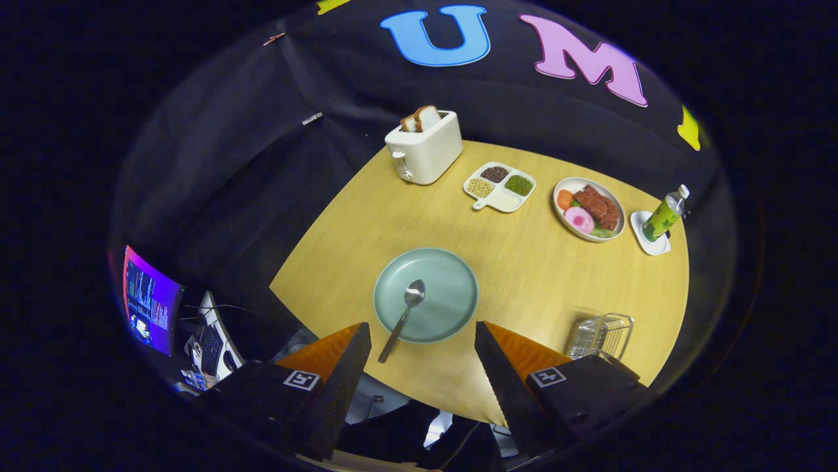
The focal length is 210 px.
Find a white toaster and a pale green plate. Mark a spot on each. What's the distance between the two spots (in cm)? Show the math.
White toaster: at (425, 149), depth ≈ 47.6 cm
Pale green plate: at (452, 282), depth ≈ 41.0 cm
Offset in the image plane ≈ 35.2 cm
Depth offset = 47.6 - 41.0 = 6.6 cm
Distance = √(offset in the image plane² + depth offset²) = √(35.2² + 6.6²) = 35.8 cm
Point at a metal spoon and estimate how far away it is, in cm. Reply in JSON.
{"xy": [404, 315], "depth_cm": 38.2}
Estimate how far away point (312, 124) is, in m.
0.743
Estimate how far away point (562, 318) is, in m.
0.317
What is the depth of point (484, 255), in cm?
43.4
